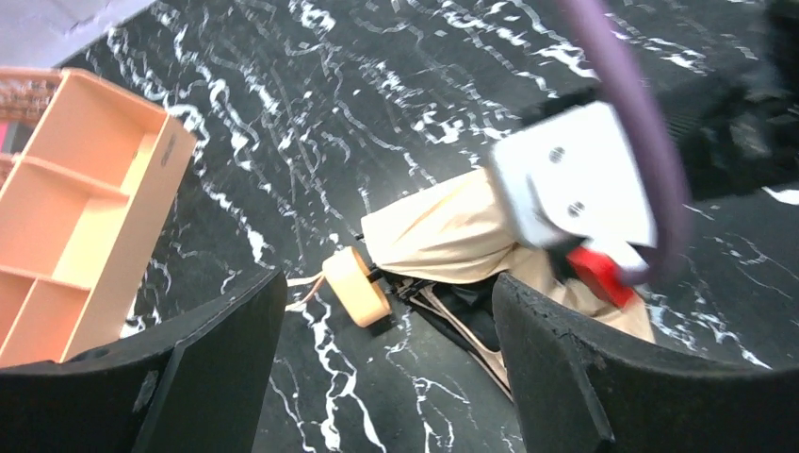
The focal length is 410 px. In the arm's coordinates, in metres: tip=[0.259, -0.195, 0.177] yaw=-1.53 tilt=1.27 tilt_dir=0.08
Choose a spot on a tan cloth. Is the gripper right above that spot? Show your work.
Tan cloth: at (439, 238)
Going straight down, the gripper lands at: (418, 337)
Offset right in the picture ≈ 0.018 m
Offset up in the picture ≈ 0.050 m
Picture right, in the arm's axes = (cos(yaw), sin(yaw)) = (cos(-1.53), sin(-1.53)) = (0.041, -0.999)
Picture up, in the arm's axes = (-sin(yaw), cos(yaw)) = (0.999, 0.041)
Move = offset right × picture right + offset up × picture up = 0.018 × (0.041, -0.999) + 0.050 × (0.999, 0.041) = (0.051, -0.016) m
Target = tip + move = (0.259, -0.195) + (0.051, -0.016) = (0.310, -0.211) m
Length of the move = √(0.051² + (-0.016)²) = 0.053 m
Lined up (within 0.02 m)? 0.053 ≥ 0.02, so no
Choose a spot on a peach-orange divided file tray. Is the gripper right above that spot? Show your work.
Peach-orange divided file tray: at (65, 211)
Going straight down, the gripper lands at: (418, 337)
Offset right in the picture ≈ -0.291 m
Offset up in the picture ≈ 0.101 m
Picture right, in the arm's axes = (cos(yaw), sin(yaw)) = (cos(-1.53), sin(-1.53)) = (0.041, -0.999)
Picture up, in the arm's axes = (-sin(yaw), cos(yaw)) = (0.999, 0.041)
Move = offset right × picture right + offset up × picture up = -0.291 × (0.041, -0.999) + 0.101 × (0.999, 0.041) = (0.089, 0.295) m
Target = tip + move = (0.259, -0.195) + (0.089, 0.295) = (0.348, 0.100) m
Length of the move = √(0.089² + 0.295²) = 0.308 m
Lined up (within 0.02 m)? 0.308 ≥ 0.02, so no
